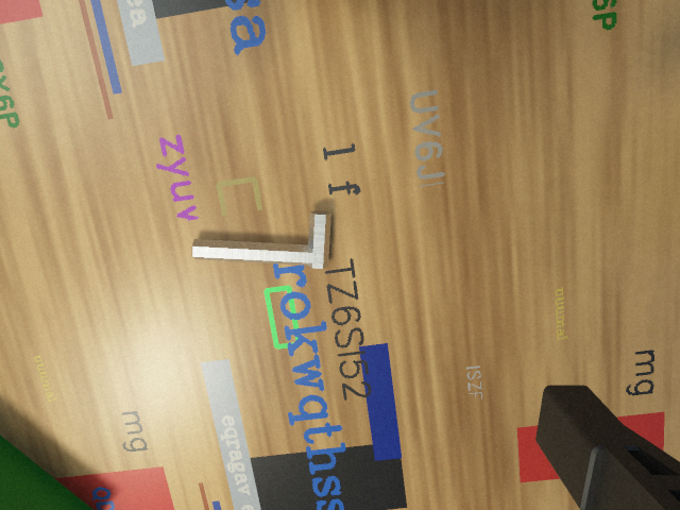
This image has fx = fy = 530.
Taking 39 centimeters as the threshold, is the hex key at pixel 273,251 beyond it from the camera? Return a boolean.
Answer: false
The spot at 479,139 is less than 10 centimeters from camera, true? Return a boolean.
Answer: false
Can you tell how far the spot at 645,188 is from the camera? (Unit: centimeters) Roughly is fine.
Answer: 19 centimeters
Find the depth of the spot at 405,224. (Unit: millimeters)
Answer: 194 millimeters
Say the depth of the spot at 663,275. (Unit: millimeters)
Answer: 201 millimeters
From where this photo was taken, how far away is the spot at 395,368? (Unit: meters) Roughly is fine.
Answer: 0.21 meters
